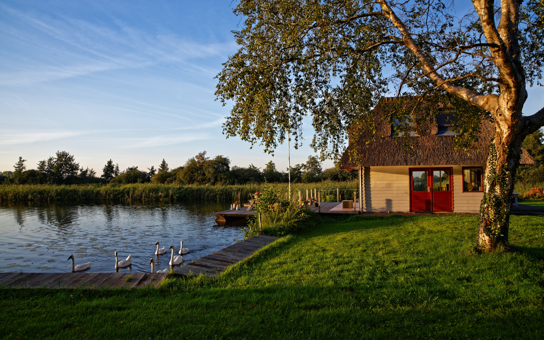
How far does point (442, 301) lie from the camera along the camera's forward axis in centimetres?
448

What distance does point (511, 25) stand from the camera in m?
5.82

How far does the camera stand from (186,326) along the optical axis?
3.73 meters

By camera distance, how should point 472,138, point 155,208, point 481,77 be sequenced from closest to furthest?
point 481,77 → point 472,138 → point 155,208

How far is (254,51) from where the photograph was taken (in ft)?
24.2

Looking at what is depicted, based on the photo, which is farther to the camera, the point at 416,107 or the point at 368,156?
the point at 368,156

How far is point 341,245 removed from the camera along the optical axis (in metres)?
8.80

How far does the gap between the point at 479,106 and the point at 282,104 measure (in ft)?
14.1

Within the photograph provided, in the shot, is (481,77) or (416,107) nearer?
(481,77)

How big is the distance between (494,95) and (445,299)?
4.25 metres

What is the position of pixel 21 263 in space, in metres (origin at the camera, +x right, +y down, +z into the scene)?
(-8.01, 3.00, 9.81)

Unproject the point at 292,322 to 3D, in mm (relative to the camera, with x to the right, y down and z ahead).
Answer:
(265, 1947, 3932)

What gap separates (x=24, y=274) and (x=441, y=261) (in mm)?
8358

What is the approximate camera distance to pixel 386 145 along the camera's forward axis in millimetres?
14797

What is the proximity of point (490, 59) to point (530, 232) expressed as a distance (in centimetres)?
603

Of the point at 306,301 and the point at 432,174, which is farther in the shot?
the point at 432,174

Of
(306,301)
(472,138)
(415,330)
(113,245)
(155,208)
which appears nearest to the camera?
(415,330)

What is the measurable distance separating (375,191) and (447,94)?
301 inches

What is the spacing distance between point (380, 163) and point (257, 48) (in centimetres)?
910

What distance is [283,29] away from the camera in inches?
290

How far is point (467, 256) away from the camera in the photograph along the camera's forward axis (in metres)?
6.55

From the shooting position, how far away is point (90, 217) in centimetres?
2145

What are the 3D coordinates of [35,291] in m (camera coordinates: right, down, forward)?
(-3.89, 2.00, 5.05)
